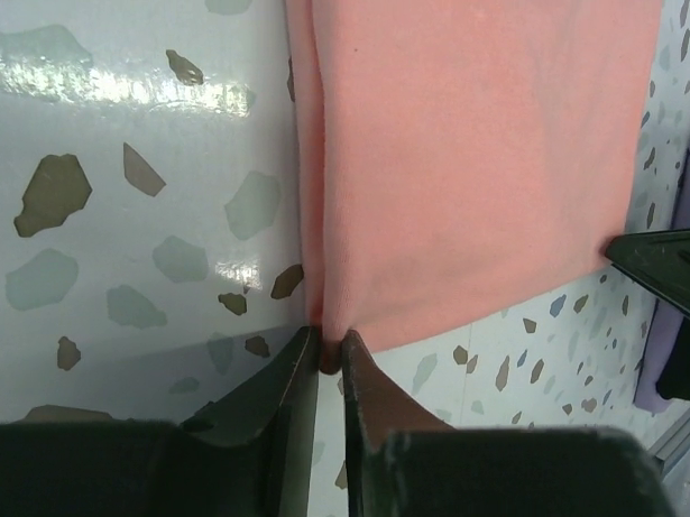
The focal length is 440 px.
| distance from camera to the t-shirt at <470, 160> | 0.167 m |
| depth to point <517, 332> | 0.240 m |
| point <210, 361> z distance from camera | 0.131 m |
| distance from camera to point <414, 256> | 0.158 m |
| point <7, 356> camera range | 0.101 m |
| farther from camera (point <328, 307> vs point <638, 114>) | point <638, 114> |
